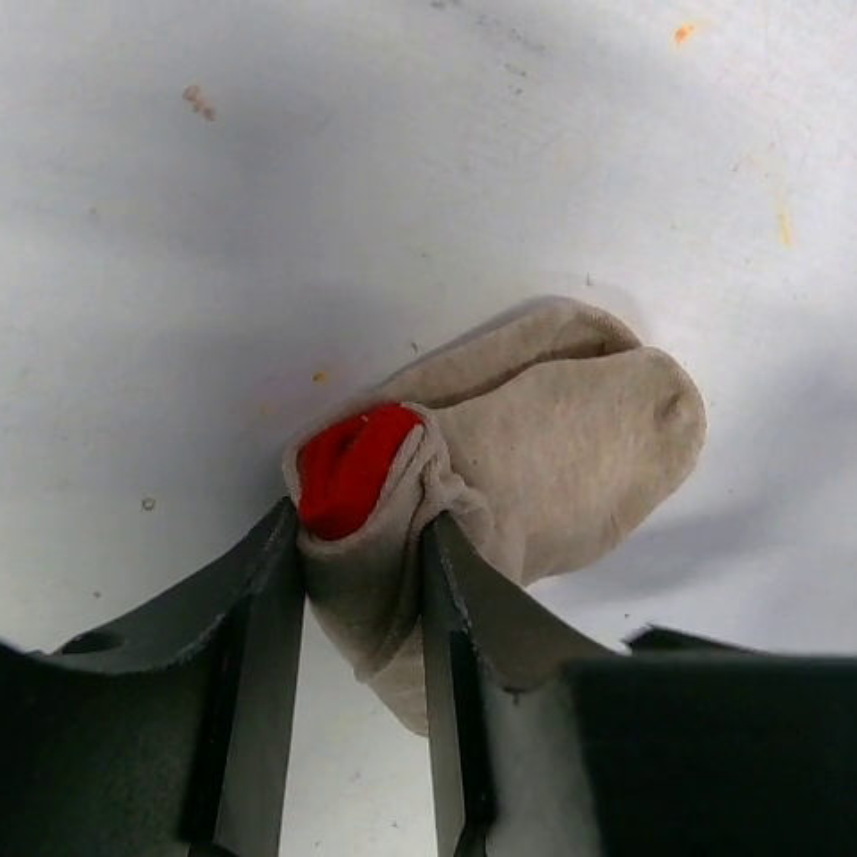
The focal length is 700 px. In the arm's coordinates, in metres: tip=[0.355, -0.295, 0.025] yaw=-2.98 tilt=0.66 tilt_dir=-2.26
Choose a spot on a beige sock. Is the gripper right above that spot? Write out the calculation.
Beige sock: at (540, 447)
Where the gripper would land: (365, 516)
Offset right in the picture: about 0.051 m
Offset up in the picture: about 0.002 m
Picture right, in the arm's axes = (cos(yaw), sin(yaw)) = (cos(-2.98), sin(-2.98)) = (-0.987, -0.161)
Picture up, in the arm's axes = (-sin(yaw), cos(yaw)) = (0.161, -0.987)
Move = offset right * picture right + offset up * picture up = 0.051 * (-0.987, -0.161) + 0.002 * (0.161, -0.987) = (-0.050, -0.010) m
Target = tip + move = (0.355, -0.295) + (-0.050, -0.010) = (0.305, -0.305) m
Length of the move = sqrt((-0.050)^2 + (-0.010)^2) = 0.051 m
Lined up (within 0.02 m)? 0.051 >= 0.02, so no
